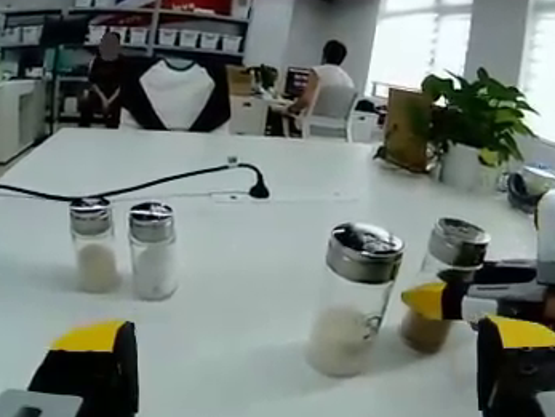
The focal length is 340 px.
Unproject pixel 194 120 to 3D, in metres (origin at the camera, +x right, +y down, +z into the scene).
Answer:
(-0.331, -0.338, 1.260)

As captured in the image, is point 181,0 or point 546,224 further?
point 181,0

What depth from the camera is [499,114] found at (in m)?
0.735

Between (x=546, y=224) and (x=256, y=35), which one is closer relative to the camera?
(x=546, y=224)

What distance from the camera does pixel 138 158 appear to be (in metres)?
0.738

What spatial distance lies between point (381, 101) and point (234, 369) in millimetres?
4045

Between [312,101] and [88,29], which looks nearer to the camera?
[312,101]

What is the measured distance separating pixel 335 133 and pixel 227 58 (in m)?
2.721

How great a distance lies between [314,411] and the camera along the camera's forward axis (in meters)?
0.216

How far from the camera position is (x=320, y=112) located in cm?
271.5

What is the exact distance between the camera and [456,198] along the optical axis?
776mm

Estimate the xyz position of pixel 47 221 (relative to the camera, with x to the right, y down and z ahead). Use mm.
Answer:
(-336, 27, 405)

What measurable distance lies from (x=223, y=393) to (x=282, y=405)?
44mm

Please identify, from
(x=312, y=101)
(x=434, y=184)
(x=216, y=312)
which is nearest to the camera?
(x=216, y=312)

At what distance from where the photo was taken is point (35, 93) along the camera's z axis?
2931mm

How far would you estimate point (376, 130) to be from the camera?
10.257 feet

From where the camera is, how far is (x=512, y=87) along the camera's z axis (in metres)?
0.731

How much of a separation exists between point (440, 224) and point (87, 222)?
12.45 inches

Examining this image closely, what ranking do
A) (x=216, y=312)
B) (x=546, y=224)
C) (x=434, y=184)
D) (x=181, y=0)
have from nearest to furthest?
(x=546, y=224) → (x=216, y=312) → (x=434, y=184) → (x=181, y=0)

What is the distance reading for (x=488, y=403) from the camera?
6.7 centimetres

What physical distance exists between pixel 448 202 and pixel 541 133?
6.507ft

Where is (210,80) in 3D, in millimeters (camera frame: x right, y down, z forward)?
(-286, -520, 1296)

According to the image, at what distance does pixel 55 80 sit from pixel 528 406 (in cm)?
397.4
